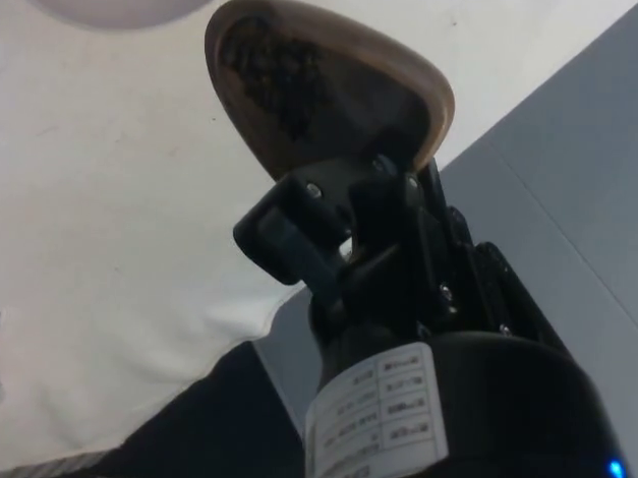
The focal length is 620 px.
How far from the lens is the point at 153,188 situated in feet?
1.631

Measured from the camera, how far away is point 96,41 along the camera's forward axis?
1.174 feet

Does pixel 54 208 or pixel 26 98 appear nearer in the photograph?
pixel 26 98

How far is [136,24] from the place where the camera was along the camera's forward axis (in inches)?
14.30

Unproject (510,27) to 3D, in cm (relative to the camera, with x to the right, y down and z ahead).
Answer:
(17.9, -19.8, 58.7)

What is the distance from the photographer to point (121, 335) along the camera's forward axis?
2.238 feet

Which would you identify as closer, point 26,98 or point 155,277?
point 26,98

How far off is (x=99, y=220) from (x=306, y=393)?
0.636 metres

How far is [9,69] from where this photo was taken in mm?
342

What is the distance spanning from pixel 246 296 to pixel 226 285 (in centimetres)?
6.6

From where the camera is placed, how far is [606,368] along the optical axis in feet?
2.884

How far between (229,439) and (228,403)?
7.4 centimetres

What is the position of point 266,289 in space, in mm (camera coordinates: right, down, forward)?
(-68, 65, 796)

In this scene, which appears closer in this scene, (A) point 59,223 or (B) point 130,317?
(A) point 59,223

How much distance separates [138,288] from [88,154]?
22.0 centimetres

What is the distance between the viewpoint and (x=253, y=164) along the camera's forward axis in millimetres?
544

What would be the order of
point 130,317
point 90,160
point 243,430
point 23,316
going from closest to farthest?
1. point 90,160
2. point 23,316
3. point 130,317
4. point 243,430

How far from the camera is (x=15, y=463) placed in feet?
2.707

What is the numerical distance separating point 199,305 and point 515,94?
439 mm

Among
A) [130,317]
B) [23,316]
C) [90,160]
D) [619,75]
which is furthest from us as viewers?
[619,75]

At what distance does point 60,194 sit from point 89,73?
0.110 m

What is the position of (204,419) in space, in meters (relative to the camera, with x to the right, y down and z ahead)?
(-0.200, 0.314, 1.076)

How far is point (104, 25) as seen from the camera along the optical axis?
0.353m
